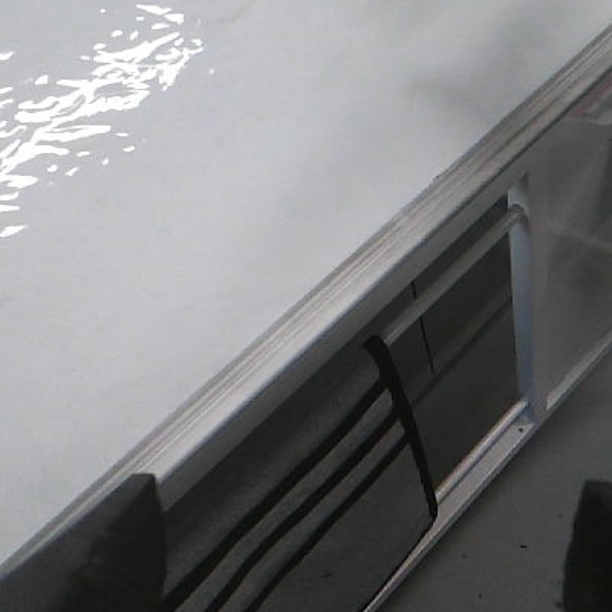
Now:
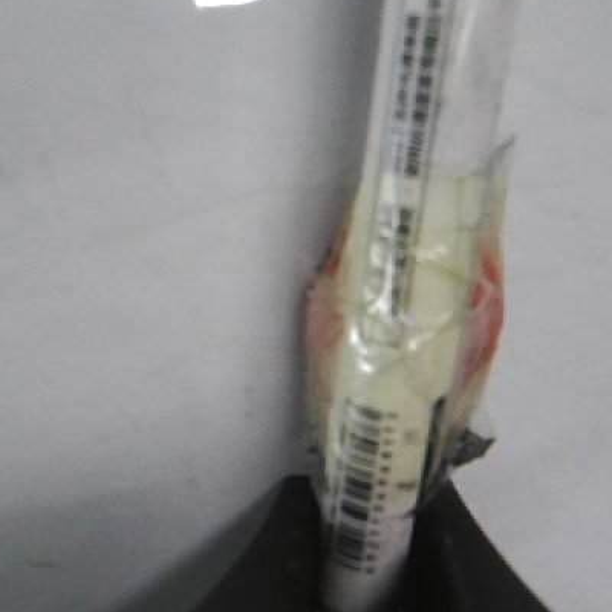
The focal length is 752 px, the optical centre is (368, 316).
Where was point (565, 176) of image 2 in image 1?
[11, 83]
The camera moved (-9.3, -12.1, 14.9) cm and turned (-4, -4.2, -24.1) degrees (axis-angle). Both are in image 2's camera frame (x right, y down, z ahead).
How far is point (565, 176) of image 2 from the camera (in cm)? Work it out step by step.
Match in image 1: (11, 83)
Lens distortion: small
Corrected for the turn = (11, 83) rotated by (4, 4.2, 24.1) degrees = (201, -84)
Parallax in x = 201 - 565 = -364 px
Pixels from centre = 201 - 368 = -167 px
Depth = (focal length * move right - pixels from centre * move ahead) / parallax = (752 * (-9.3) - (-167) * 14.9) / (-364) = (-6993.6 - (-2488.3)) / (-364) = -4505.3 / (-364) = 12.4 cm
